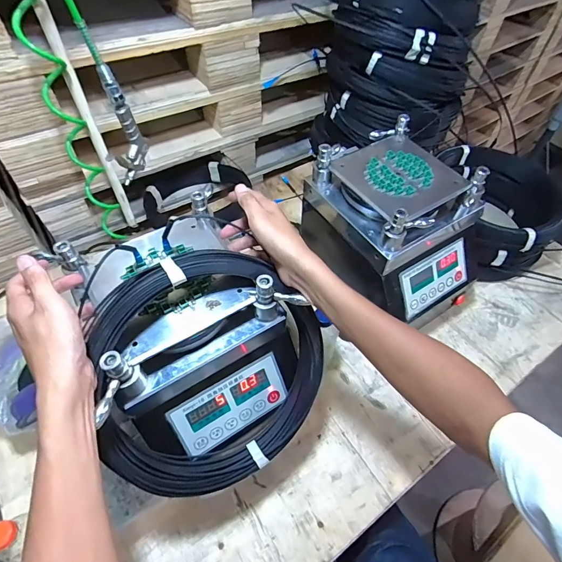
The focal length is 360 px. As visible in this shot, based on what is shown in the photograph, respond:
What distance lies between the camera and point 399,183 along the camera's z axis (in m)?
0.554

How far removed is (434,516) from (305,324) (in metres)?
1.165

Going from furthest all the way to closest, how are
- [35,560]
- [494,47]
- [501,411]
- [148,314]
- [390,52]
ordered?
1. [494,47]
2. [390,52]
3. [148,314]
4. [501,411]
5. [35,560]

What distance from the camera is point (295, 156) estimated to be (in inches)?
43.28

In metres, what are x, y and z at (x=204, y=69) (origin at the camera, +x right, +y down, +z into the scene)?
(-0.165, -0.464, 0.809)

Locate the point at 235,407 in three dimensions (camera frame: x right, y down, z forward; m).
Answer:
(-0.060, 0.171, 0.489)

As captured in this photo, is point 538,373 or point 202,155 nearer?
point 202,155

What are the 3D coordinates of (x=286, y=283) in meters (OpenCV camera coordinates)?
(0.008, 0.004, 0.437)

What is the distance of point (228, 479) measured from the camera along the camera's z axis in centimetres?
44.8

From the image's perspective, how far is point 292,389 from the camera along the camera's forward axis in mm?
510

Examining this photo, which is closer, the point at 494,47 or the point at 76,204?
the point at 76,204

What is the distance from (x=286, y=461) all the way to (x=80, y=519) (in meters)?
0.346

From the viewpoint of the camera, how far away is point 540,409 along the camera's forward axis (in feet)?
4.384

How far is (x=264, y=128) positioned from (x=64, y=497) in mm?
924

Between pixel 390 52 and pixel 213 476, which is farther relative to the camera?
pixel 390 52

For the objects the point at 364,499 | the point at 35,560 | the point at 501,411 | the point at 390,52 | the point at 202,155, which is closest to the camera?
the point at 35,560

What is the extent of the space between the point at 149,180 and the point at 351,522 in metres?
0.852

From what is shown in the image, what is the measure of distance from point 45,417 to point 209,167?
2.588ft

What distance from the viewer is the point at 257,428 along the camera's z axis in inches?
19.70

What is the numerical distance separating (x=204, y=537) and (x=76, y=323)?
0.377m

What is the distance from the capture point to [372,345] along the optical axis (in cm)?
38.8

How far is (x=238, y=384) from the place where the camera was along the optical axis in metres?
0.486

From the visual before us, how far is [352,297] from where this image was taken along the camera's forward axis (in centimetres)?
39.1
